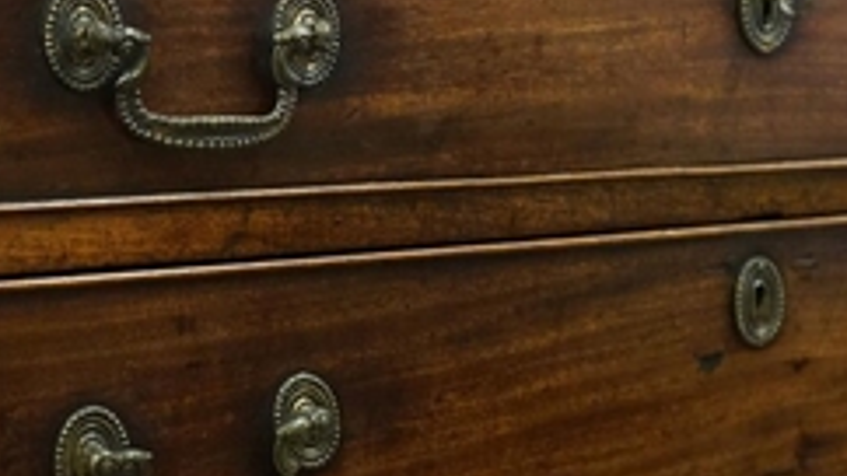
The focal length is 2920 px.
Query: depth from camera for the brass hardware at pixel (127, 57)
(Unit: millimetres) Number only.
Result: 1123
